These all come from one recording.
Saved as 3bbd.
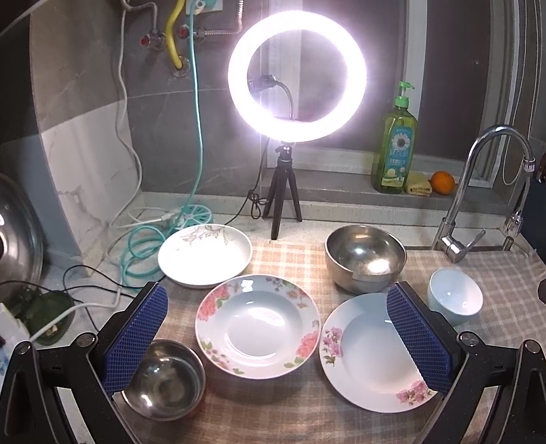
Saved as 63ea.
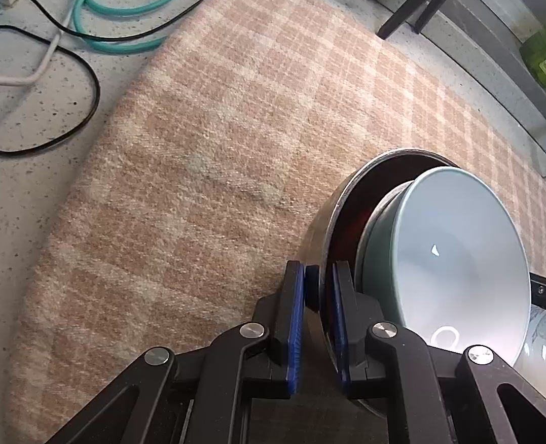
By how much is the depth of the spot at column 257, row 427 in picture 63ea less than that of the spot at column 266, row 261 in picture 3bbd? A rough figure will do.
345 mm

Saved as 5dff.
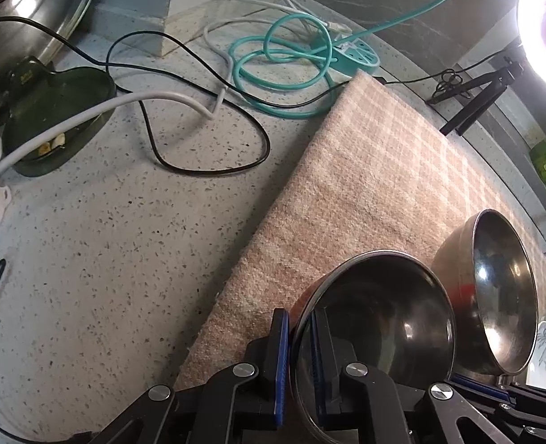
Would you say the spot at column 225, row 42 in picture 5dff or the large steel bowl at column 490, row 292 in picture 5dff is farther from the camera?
The spot at column 225, row 42 in picture 5dff

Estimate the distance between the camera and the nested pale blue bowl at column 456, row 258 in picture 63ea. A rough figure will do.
144 mm

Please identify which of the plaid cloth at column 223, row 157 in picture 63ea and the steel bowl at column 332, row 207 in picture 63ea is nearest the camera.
The steel bowl

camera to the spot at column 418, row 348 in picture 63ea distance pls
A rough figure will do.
69 mm

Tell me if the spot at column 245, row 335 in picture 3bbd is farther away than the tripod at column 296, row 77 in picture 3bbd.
No

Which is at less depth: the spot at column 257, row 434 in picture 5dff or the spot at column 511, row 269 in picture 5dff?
The spot at column 257, row 434 in picture 5dff

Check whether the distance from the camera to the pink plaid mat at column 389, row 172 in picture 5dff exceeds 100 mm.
Yes

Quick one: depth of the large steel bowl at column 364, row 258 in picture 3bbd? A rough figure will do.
464 mm

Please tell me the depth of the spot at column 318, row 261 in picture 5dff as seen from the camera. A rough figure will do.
189 mm

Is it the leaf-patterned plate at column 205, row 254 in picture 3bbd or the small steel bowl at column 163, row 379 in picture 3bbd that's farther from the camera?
The leaf-patterned plate

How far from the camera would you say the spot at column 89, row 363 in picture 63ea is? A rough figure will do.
135 mm

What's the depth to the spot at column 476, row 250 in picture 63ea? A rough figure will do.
146 mm

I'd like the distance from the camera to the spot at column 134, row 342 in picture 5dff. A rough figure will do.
155 mm

